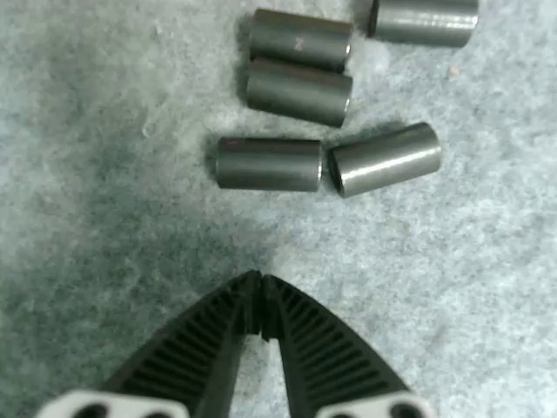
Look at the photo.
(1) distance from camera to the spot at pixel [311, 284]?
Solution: About 13.9 cm from the camera.
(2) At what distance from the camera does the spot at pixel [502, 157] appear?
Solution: 14.5 cm.
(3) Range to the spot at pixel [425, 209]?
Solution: Close to 14.3 cm.
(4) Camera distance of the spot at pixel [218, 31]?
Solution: 15.1 cm or so.
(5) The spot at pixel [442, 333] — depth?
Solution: It's 13.8 cm away.
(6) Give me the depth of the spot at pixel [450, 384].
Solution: 13.6 cm, roughly.
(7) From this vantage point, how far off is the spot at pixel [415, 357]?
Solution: It's 13.6 cm away.
